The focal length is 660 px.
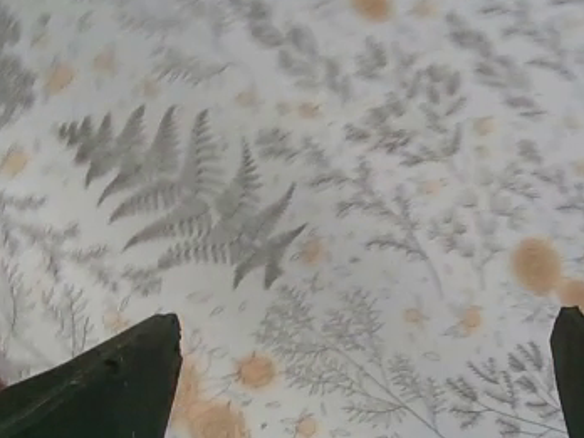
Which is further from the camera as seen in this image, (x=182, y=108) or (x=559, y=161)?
(x=559, y=161)

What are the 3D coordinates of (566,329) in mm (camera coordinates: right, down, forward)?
(59, 24, 136)

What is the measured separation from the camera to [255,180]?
0.424 m

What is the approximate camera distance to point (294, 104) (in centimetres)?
44.4

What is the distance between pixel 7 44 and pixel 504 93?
0.333 metres

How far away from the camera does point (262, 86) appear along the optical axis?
443 millimetres

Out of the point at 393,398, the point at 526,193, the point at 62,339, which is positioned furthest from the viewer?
the point at 526,193

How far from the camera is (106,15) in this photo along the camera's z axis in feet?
1.418

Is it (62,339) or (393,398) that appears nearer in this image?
(62,339)

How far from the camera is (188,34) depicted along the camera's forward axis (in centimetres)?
44.1

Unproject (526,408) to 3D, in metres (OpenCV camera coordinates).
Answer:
(0.156, 0.127, 0.421)

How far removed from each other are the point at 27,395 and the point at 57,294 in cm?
29.6

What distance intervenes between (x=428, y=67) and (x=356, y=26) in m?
0.060

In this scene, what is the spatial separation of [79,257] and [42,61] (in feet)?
0.400

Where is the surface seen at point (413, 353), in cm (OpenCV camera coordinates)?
(7.8, 8.6, 41.5)

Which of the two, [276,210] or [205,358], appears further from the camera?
[276,210]

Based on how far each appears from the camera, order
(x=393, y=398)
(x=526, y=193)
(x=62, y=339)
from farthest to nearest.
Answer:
(x=526, y=193)
(x=393, y=398)
(x=62, y=339)

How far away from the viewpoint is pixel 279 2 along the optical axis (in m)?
0.462

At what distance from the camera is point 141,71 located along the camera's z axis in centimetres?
42.7

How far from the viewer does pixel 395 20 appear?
1.571ft

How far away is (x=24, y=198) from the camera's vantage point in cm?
39.2

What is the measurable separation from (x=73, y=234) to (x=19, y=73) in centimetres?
10.2

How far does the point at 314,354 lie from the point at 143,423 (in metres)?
0.280
